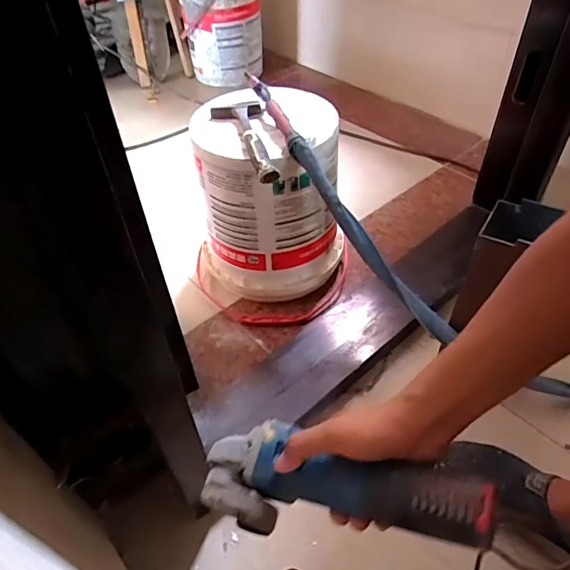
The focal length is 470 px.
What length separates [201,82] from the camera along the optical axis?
5.770 ft

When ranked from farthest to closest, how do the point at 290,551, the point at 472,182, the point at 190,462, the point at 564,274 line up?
the point at 472,182, the point at 290,551, the point at 190,462, the point at 564,274

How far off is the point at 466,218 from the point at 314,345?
462 mm

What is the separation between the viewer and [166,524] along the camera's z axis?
2.317ft

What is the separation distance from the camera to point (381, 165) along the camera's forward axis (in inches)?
53.75

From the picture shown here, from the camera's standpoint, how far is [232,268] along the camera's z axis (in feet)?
3.28

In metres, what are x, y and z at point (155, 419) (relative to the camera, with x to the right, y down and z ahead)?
(-0.164, 0.171, 0.593)

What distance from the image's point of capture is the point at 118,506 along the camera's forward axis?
72.1 cm

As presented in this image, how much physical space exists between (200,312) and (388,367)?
1.436 feet

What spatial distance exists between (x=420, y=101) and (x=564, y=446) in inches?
51.71

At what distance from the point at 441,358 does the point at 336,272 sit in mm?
687

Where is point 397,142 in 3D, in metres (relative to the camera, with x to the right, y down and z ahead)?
(0.339, -0.429, 1.417)

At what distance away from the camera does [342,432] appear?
40.4cm

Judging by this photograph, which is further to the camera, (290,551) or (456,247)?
(456,247)

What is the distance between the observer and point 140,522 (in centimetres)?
70.3

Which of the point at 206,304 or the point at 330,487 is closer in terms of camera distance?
the point at 330,487

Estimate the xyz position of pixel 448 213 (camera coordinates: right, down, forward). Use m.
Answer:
(0.408, -0.177, 1.174)

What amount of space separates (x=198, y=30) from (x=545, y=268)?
5.391 ft

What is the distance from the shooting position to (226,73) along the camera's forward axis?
168.2cm

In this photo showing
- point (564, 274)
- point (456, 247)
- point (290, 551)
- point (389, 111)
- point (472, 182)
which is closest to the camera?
point (564, 274)

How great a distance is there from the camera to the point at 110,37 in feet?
5.64

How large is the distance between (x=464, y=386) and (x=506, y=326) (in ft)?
0.20

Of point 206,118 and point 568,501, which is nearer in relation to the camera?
point 568,501
